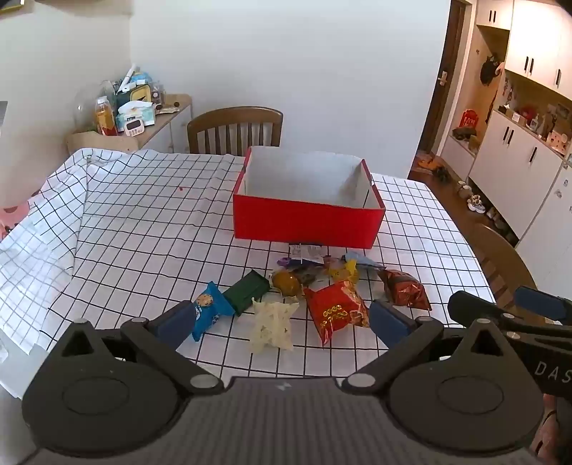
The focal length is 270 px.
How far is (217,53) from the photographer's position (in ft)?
3.481

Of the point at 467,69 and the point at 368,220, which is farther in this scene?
the point at 467,69

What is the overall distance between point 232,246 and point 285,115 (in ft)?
3.391

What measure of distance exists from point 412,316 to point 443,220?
365 millimetres

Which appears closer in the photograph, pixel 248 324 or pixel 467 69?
pixel 248 324

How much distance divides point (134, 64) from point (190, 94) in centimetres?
36.5

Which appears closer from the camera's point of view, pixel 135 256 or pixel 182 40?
pixel 135 256

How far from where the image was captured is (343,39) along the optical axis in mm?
1001

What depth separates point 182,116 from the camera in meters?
1.133

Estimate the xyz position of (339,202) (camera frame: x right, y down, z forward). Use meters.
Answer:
(0.143, -0.090, 0.666)

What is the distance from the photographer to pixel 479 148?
81.05 inches

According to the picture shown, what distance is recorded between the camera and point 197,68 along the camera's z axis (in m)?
1.109

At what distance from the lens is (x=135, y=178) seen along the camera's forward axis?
67.5cm

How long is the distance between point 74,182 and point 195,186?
39.0 centimetres

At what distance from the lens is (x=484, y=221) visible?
6.757ft

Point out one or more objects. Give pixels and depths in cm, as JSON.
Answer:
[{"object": "brown foil packet", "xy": [406, 289], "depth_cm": 40.9}, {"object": "cream packet", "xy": [271, 323], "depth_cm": 36.0}, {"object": "tablecloth", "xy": [125, 214], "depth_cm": 56.0}, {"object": "blue cookie packet", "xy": [208, 309], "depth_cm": 37.5}, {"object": "dark green packet", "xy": [247, 291], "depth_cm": 42.9}, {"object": "cluttered side shelf", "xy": [132, 111], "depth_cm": 85.4}]

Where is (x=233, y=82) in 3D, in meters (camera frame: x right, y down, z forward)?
(-0.248, -0.790, 1.174)

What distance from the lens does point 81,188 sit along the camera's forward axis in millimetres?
600
